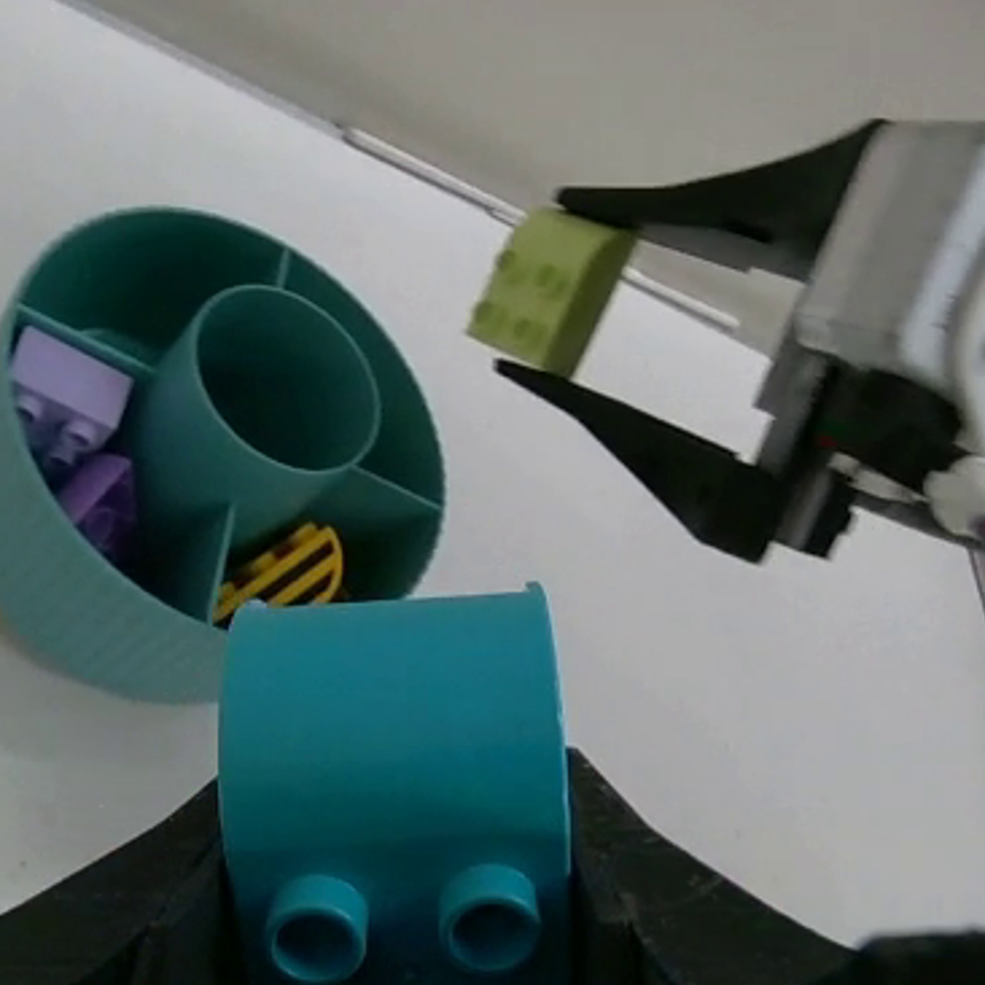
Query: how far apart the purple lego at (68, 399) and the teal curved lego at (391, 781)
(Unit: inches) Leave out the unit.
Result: 9.2
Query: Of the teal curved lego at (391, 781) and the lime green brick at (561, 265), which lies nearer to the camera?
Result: teal curved lego
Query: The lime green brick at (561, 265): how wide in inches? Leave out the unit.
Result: 1.4
